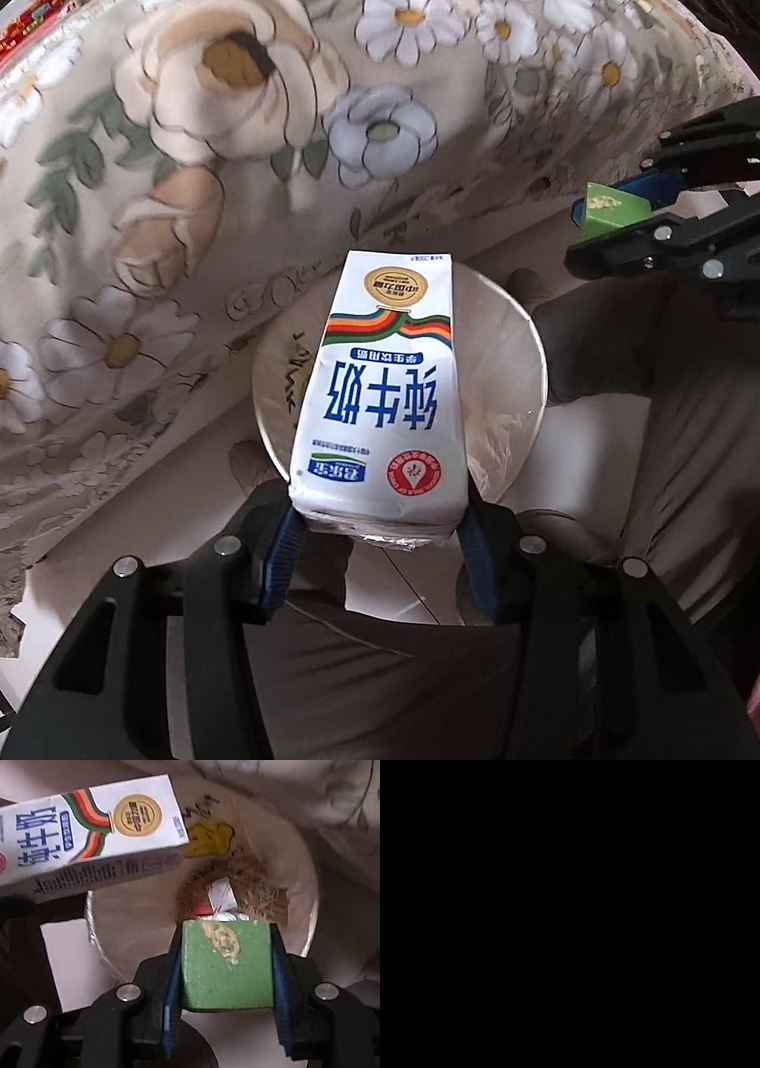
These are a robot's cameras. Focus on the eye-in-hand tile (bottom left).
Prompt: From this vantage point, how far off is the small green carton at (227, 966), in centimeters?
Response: 9.8

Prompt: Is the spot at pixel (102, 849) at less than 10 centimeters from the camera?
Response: No

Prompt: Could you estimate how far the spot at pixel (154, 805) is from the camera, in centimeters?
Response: 16.5

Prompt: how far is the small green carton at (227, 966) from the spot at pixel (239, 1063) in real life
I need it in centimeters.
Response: 55.4

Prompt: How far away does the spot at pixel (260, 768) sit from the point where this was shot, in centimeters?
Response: 12.5

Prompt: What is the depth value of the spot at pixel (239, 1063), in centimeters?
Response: 56.6

